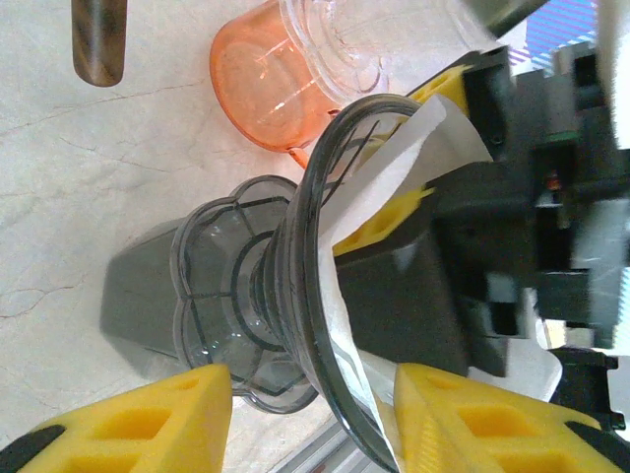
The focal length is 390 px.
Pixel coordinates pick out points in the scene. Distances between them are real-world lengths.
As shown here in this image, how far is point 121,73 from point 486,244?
19.1cm

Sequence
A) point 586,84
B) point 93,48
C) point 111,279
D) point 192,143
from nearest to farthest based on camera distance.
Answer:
point 586,84 < point 93,48 < point 111,279 < point 192,143

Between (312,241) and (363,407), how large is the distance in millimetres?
38

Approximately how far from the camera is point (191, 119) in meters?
0.26

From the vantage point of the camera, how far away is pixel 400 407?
0.283ft

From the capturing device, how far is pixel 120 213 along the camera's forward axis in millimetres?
218

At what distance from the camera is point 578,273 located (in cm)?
8.9

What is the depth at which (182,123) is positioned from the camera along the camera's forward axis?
0.838ft

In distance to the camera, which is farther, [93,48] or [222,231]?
[93,48]

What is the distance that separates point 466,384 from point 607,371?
349 mm

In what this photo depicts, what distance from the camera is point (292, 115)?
0.965ft

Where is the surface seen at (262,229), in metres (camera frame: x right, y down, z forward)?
(-0.019, -0.004, 0.159)

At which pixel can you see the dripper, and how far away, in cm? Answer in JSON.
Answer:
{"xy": [221, 296], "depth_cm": 14.3}

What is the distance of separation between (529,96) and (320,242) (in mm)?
76

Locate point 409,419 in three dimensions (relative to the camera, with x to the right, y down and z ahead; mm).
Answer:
(21, 38, 80)

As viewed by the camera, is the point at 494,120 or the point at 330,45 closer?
the point at 494,120

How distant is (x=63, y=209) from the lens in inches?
7.85

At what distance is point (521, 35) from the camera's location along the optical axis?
0.62m

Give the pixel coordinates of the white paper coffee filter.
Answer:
(394,168)
